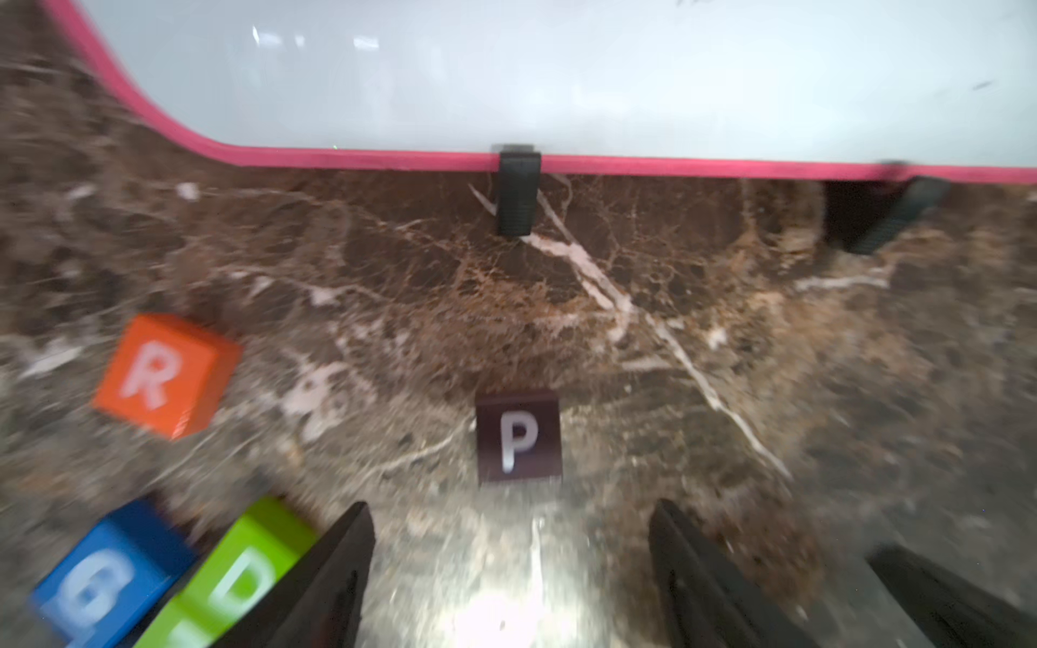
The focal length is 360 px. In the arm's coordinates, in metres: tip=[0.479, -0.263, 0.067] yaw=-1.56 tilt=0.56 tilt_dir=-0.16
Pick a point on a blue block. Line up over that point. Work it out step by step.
Blue block: at (108, 578)
Going straight down, the gripper lands at: (500, 478)
Error right in the image ≈ -0.124 m
Error up in the image ≈ -0.027 m
Image right, in the arm's axes = (cos(yaw), sin(yaw)) = (cos(-1.56), sin(-1.56)) = (0.011, -1.000)
Image up, in the arm's axes = (-sin(yaw), cos(yaw)) = (1.000, 0.011)
Move = error right * image right + error up * image up = -0.124 * (0.011, -1.000) + (-0.027) * (1.000, 0.011) = (-0.028, 0.124) m
New position = tip + move = (0.479, -0.263) + (-0.028, 0.124) = (0.451, -0.139) m
Distance to move = sqrt((-0.028)^2 + 0.124^2) = 0.127 m
Already lined up (within 0.02 m)? 0.127 >= 0.02, so no
